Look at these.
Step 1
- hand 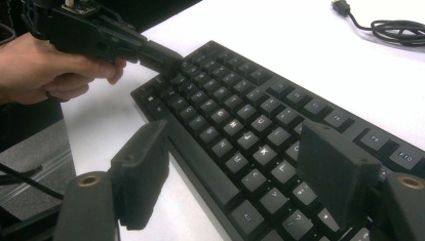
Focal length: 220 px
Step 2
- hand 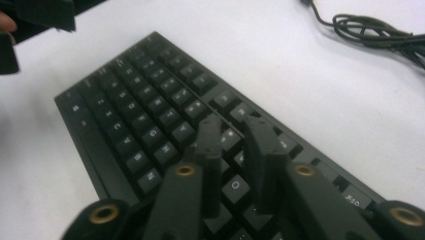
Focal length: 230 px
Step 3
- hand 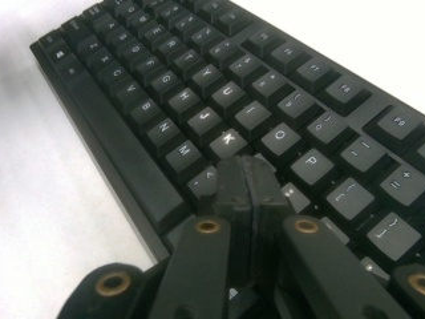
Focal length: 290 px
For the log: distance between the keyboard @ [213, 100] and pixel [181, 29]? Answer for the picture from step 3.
About 2.5 inches, straight-line.
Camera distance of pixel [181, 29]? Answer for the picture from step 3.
7.1 inches from the camera.
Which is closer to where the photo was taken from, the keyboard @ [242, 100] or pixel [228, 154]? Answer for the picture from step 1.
Pixel [228, 154] is closer.
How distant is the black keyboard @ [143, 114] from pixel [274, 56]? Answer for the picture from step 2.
Best guess: 5.4 inches.
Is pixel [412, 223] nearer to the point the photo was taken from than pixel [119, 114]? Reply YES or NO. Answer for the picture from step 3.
YES
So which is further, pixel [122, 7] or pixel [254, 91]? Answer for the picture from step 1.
My answer is pixel [122, 7].
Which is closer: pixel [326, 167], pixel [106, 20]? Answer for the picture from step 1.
The closer one is pixel [326, 167].
